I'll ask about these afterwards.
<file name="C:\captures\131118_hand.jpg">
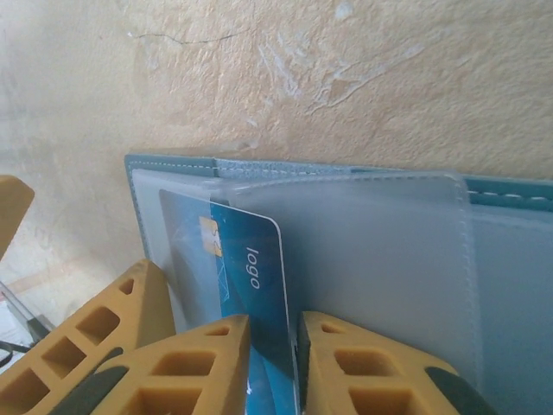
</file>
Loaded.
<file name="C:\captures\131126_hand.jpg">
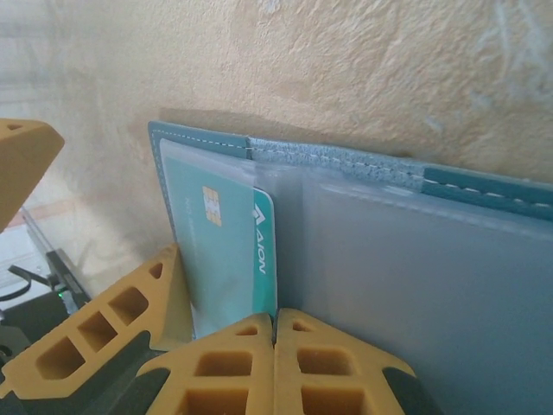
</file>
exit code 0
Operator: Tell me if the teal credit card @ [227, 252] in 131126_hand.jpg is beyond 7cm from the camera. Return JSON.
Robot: {"estimate": true}
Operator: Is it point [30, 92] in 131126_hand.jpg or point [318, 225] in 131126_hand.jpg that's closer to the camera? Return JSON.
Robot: {"estimate": "point [318, 225] in 131126_hand.jpg"}
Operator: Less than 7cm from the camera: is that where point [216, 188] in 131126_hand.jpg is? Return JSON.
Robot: {"estimate": false}
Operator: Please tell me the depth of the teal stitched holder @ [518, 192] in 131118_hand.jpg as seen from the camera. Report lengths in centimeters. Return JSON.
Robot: {"estimate_cm": 6}
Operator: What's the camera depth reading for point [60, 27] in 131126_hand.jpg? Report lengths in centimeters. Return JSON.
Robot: {"estimate_cm": 18}
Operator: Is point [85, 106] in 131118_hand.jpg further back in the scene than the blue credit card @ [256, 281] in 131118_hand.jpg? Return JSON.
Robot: {"estimate": true}
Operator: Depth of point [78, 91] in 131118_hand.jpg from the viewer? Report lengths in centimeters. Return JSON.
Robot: {"estimate_cm": 15}
